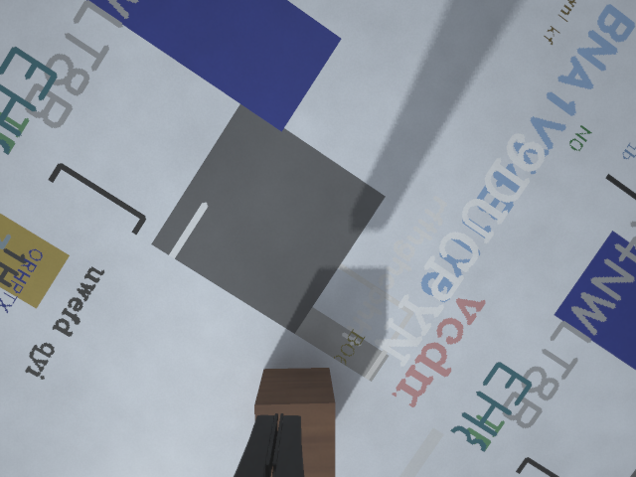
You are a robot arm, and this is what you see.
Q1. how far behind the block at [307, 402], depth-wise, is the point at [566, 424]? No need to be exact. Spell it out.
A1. Four centimetres.

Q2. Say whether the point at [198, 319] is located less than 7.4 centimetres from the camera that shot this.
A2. Nope.

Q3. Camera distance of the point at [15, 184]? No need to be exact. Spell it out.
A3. Sixteen centimetres.

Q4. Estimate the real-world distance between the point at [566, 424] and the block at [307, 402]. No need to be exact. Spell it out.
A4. Fourteen centimetres.

